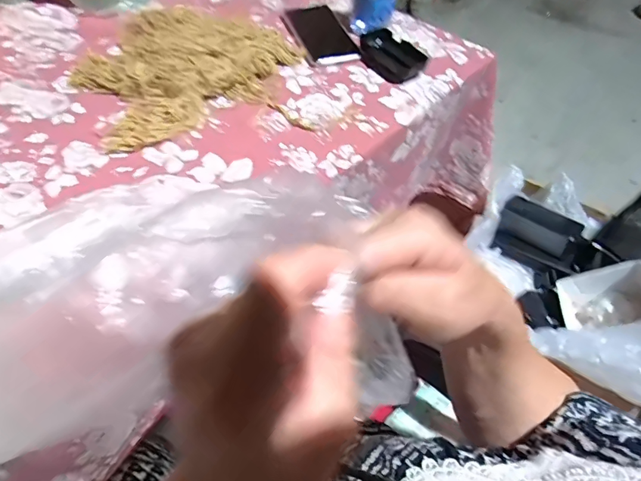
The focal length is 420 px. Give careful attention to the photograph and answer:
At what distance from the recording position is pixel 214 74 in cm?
54.3

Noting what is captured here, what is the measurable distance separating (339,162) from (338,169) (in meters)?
0.01

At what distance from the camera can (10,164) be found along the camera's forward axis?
1.559 feet

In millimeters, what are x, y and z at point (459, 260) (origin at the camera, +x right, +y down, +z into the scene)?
(70, 10, 214)

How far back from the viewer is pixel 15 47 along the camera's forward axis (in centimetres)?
62.9

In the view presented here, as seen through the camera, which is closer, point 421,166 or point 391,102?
point 391,102

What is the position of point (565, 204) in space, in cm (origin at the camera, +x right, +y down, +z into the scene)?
(41.9, -6.2, 72.5)

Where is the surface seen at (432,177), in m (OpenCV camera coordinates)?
(0.211, -0.119, 0.794)

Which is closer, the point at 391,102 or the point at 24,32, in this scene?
the point at 391,102

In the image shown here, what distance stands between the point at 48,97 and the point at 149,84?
0.14 meters

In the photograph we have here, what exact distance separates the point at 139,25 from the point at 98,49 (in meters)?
0.07

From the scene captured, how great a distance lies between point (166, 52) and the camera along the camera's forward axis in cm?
54.9

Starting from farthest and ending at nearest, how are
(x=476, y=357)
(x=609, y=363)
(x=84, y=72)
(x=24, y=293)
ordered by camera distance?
1. (x=84, y=72)
2. (x=609, y=363)
3. (x=476, y=357)
4. (x=24, y=293)

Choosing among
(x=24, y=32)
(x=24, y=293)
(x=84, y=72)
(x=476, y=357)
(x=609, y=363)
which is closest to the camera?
(x=24, y=293)

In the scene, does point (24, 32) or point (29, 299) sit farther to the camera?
point (24, 32)

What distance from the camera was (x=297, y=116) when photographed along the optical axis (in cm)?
53.8

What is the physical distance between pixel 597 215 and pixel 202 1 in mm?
779

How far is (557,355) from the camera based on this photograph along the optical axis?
0.54 m

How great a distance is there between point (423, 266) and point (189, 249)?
0.389 ft

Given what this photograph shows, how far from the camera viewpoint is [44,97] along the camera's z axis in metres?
0.55

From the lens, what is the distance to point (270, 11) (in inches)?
28.08

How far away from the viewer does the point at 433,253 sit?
212 millimetres

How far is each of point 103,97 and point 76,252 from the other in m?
0.41
